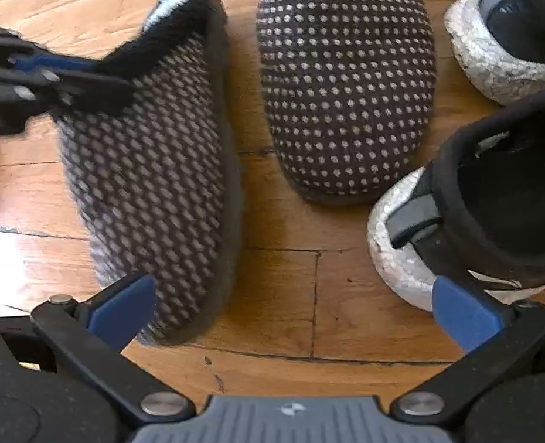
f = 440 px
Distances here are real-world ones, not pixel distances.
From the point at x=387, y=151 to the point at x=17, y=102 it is 7.2 inches.
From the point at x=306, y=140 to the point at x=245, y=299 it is 3.8 inches.
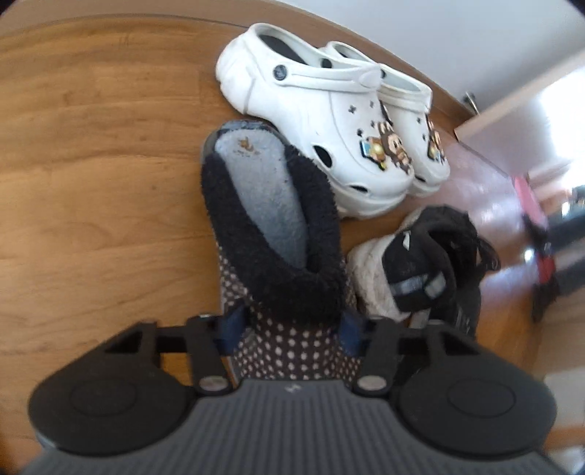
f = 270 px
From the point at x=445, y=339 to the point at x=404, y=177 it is 8.2 inches.
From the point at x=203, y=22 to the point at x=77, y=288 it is 14.7 inches.
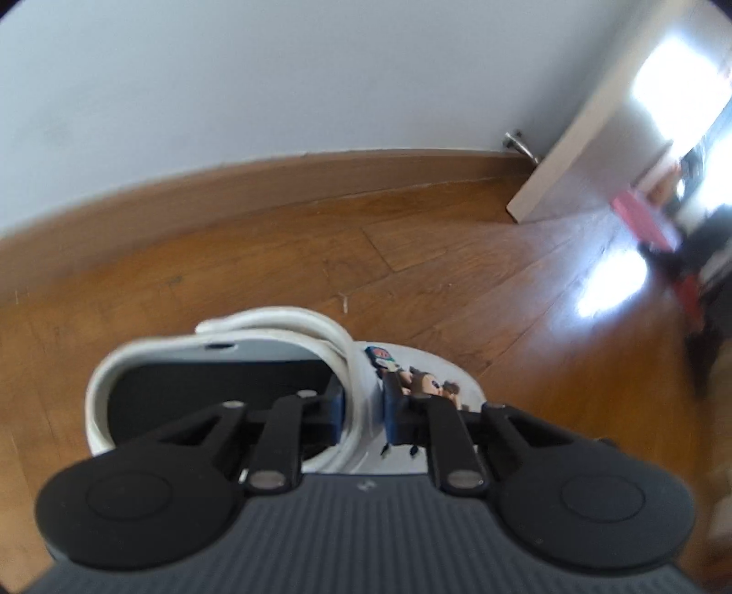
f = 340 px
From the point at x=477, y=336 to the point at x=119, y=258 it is 14.2 inches.
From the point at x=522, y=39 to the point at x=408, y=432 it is 23.3 inches.
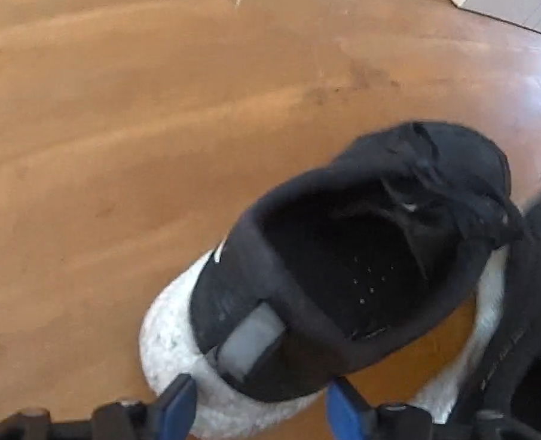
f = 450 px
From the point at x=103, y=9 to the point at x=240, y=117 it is 5.9 inches.
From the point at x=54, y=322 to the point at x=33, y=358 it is 0.8 inches.
